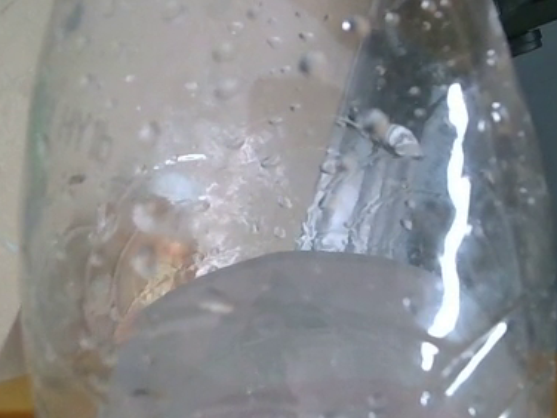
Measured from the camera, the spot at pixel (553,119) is 58.7 centimetres away.
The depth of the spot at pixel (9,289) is 33.1 centimetres.
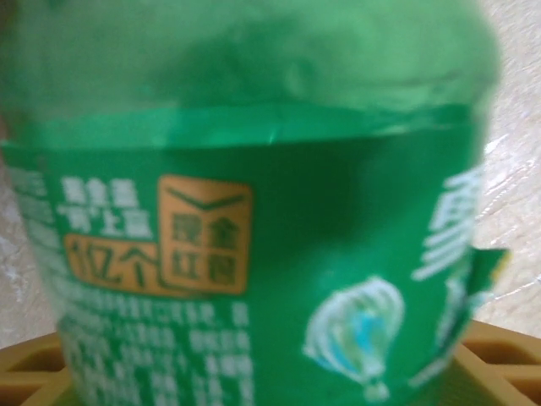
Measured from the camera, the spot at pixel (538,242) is 9.6 centimetres away.
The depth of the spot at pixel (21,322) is 9.4 centimetres.
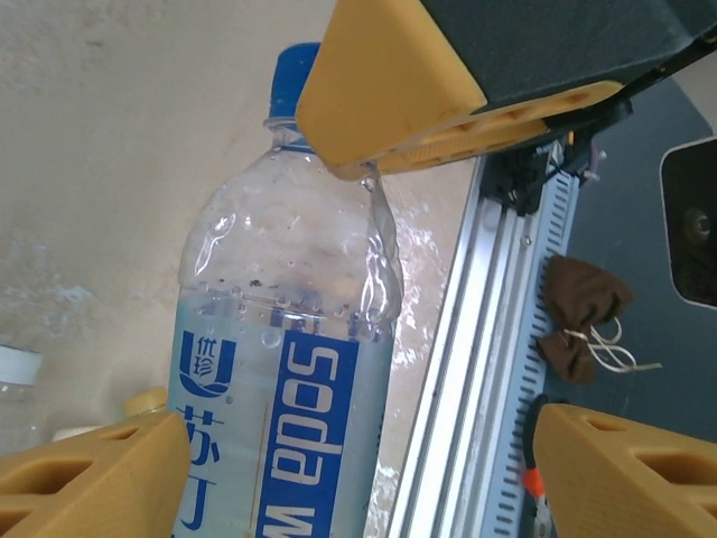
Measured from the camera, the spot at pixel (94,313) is 33.6 centimetres away.
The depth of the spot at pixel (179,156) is 37.8 centimetres.
